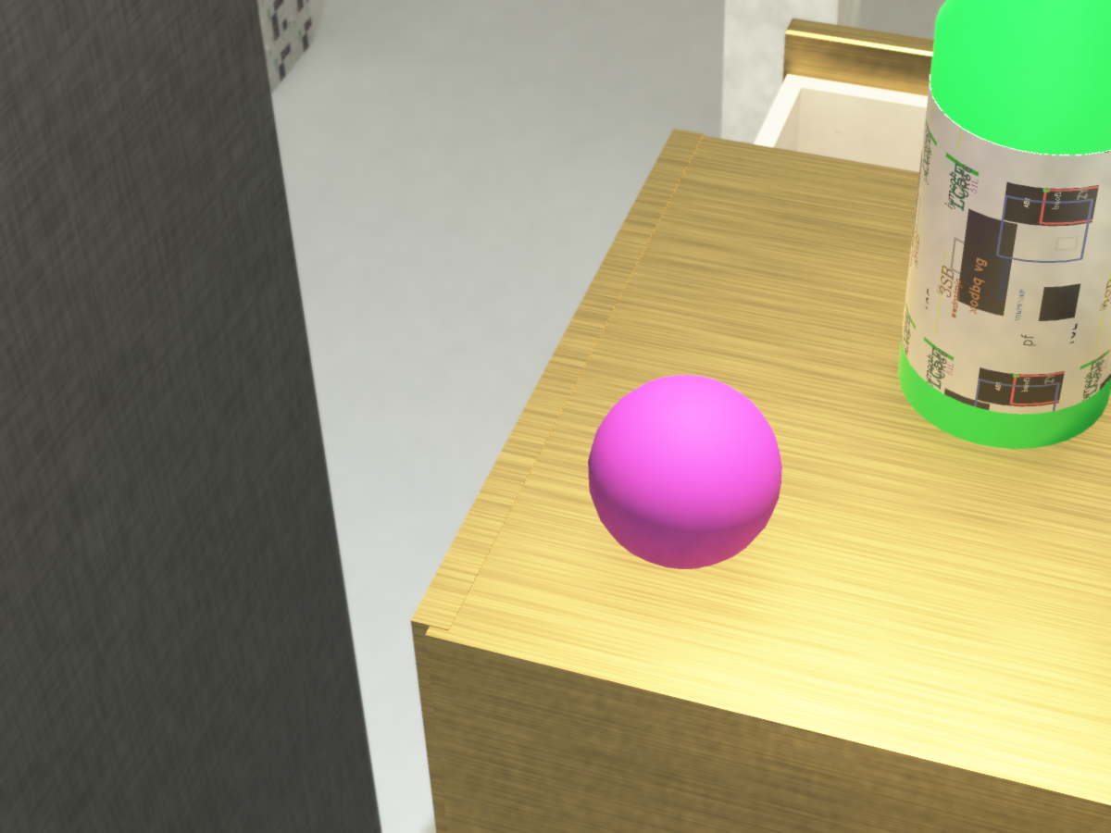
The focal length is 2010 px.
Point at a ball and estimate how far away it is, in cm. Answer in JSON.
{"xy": [684, 472], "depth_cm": 55.9}
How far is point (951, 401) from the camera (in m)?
0.63
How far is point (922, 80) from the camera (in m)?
0.84
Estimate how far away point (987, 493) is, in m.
0.62
